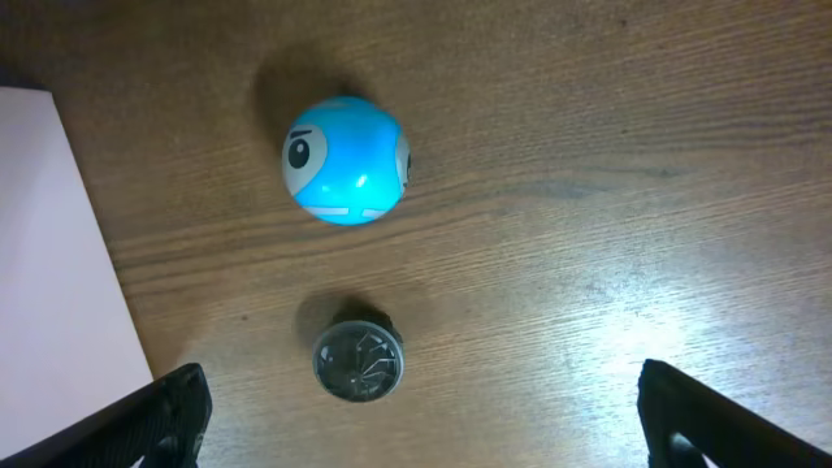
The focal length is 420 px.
Query: On which side, left or right, of the fingers is the blue ball?
Result: Left.
Query: How far must I push the gripper forward so the fingertips line up with the blue ball?
Result: Approx. 4.1 inches.
Query: How should the TCP move vertically in its camera image, up or down, to point straight at the blue ball?
Result: Up.
